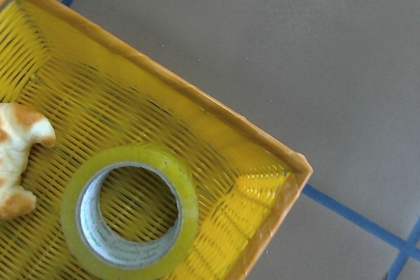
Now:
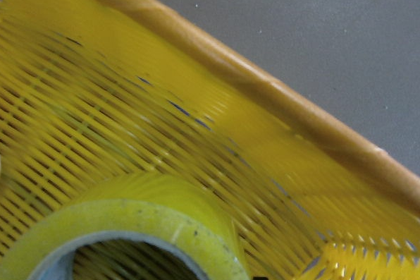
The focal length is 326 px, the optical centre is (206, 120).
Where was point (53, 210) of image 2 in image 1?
[82, 165]
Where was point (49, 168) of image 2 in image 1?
[80, 141]
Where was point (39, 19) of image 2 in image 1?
[74, 56]
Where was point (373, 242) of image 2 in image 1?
[256, 170]
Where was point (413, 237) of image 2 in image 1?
[268, 162]
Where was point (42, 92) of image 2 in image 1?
[75, 97]
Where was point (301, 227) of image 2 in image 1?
[224, 169]
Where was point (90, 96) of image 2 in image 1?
[103, 99]
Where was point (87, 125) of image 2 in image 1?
[102, 115]
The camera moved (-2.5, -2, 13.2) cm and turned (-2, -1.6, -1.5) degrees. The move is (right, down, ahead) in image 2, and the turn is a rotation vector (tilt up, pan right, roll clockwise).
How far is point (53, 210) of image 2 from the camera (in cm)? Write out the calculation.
Match in image 1: (82, 165)
Lens distortion: small
With the camera's turn undone = (82, 165) rotated by (2, 1.6, 1.5) degrees = (92, 150)
Disparity in y = 150 - 210 = -60 px
Pixels from centre = 150 - 120 = 30 px
Depth = (focal length · move down - pixels from centre · move ahead) / disparity = (326 · (-2) - 30 · 13.2) / (-60) = (-652 - 396) / (-60) = -1048 / (-60) = 17.5 cm
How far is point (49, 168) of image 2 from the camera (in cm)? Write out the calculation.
Match in image 1: (80, 141)
Lens distortion: small
With the camera's turn undone = (80, 141) rotated by (2, 1.6, 1.5) degrees = (90, 126)
Disparity in y = 126 - 168 = -42 px
Pixels from centre = 126 - 120 = 6 px
Depth = (focal length · move down - pixels from centre · move ahead) / disparity = (326 · (-2) - 6 · 13.2) / (-42) = (-652 - 79.2) / (-42) = -731.2 / (-42) = 17.4 cm
